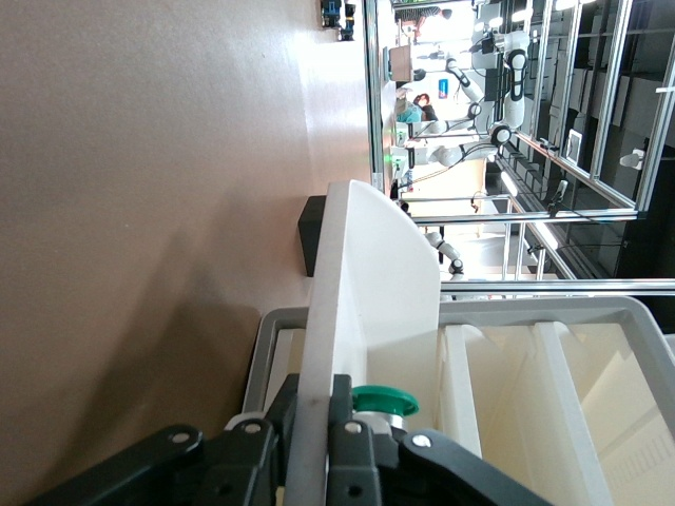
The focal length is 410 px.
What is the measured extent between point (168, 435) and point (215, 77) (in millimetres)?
225

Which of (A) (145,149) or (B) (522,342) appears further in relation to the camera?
(B) (522,342)

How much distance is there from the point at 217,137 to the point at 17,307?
16.7 centimetres

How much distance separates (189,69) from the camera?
22.9 centimetres

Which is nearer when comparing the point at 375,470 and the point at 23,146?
the point at 375,470

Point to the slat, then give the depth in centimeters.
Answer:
(369,286), 27.8 centimeters

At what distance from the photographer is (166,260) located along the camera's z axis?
0.670ft

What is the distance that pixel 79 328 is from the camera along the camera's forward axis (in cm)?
14.9

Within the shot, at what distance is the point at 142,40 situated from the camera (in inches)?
7.42

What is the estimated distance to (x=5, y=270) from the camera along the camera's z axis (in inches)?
4.80

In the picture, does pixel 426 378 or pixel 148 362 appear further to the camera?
pixel 426 378

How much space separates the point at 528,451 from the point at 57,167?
1.214ft

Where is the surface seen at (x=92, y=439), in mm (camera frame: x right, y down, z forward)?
(-94, 69, 154)

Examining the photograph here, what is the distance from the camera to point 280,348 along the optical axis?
12.57 inches

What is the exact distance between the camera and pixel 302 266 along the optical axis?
46.4 cm

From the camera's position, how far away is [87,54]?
0.508ft

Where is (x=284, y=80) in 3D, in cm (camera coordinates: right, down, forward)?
(-5.7, -17.8, 40.8)

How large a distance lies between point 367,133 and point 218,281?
3.474ft
